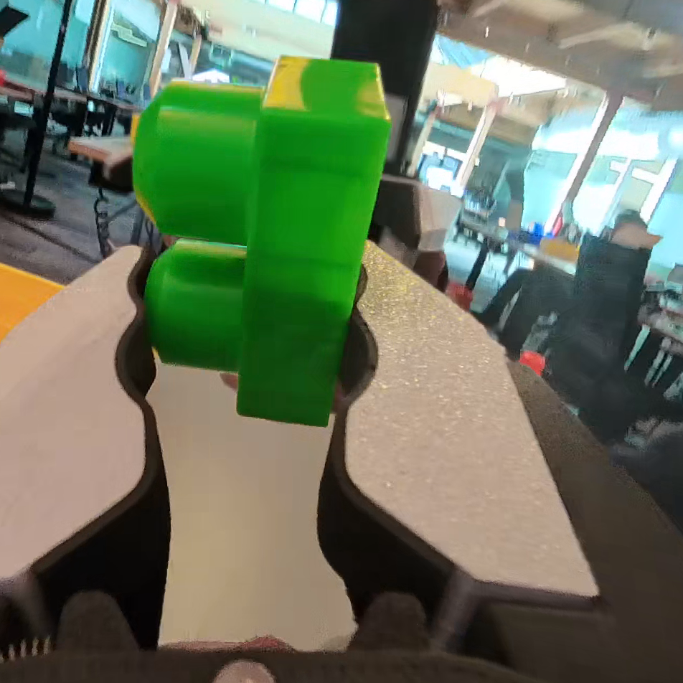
Okay, the spot at (644,452) versus the spot at (278,326): which one's closer to the camera? Answer in JSON. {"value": "spot at (278,326)"}
Tell me the distance from the viewpoint to the spot at (671,663). Use meters. Answer in JSON. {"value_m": 0.063}
What depth would a depth sensor at the camera report for the spot at (115,428)? Use meters. Answer in JSON. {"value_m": 0.077}
Say the depth of the spot at (592,348). Use meters. Answer in JSON. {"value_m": 2.642}
